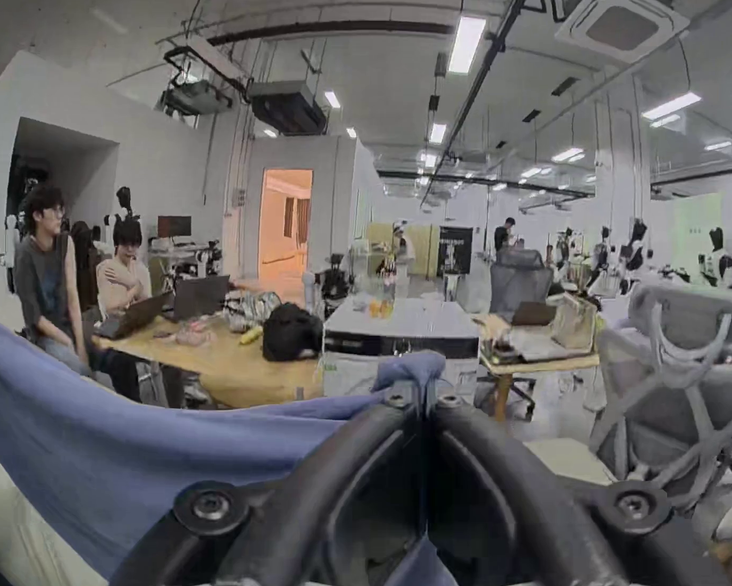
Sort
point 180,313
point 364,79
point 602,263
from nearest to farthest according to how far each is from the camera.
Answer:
point 180,313 < point 602,263 < point 364,79

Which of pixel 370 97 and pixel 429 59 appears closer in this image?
pixel 429 59

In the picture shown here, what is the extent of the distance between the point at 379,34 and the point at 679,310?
652.2 cm

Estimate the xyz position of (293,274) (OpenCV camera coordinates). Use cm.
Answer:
(-160.0, -38.2, 661.6)

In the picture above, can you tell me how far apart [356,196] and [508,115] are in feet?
17.83

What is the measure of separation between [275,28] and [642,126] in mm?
6984

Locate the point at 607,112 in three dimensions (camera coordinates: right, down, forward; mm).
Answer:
(4854, -3612, 3999)

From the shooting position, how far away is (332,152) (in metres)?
5.65

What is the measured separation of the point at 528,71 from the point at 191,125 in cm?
734.4

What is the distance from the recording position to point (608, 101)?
3.87m

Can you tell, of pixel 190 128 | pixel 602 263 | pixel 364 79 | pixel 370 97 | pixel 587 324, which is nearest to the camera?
pixel 587 324

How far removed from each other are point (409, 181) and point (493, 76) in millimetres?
3662

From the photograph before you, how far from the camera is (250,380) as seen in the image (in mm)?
925

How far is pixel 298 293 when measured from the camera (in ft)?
17.47

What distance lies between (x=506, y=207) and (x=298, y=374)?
8220 millimetres

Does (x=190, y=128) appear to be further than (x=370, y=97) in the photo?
No

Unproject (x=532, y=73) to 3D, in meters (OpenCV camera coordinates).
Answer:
(3.591, -4.894, 4.787)

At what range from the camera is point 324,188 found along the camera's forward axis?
579.1 centimetres

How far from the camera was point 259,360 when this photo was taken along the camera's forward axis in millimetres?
1057

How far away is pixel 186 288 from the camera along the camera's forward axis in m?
1.25

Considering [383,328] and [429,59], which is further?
[429,59]

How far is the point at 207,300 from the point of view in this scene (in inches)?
53.90

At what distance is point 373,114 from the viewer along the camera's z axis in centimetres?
777.4
